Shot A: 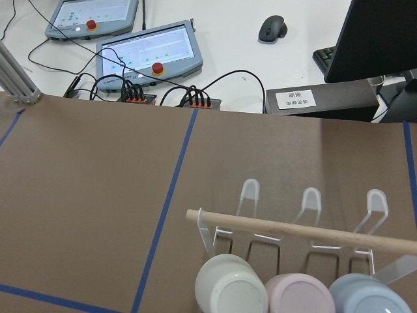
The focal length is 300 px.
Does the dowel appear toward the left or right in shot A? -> right
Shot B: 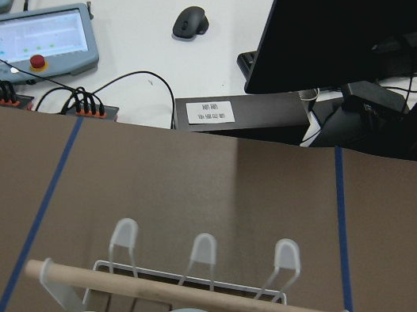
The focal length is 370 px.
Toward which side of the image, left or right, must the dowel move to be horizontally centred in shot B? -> right
